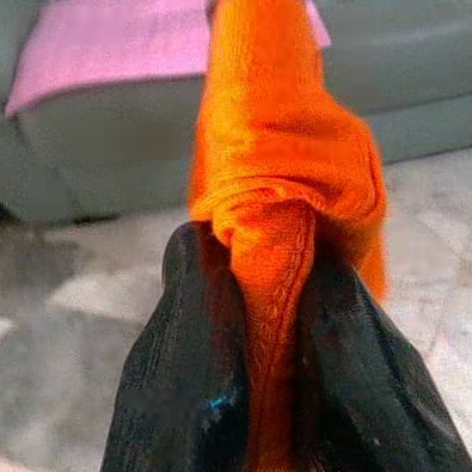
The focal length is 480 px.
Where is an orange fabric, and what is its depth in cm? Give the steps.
Pixel: (286, 169)
Edges: (216, 234), (379, 234)
Apparent span = 379 - 216 = 163 px
Actual span ≈ 2.7 cm
Depth = focal length × actual span / apparent span = 480 × 2.7 / 163 = 8.0 cm
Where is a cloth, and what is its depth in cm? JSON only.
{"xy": [142, 31], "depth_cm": 95.2}
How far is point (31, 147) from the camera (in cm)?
96.0
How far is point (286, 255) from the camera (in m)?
0.07
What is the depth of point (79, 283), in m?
1.10
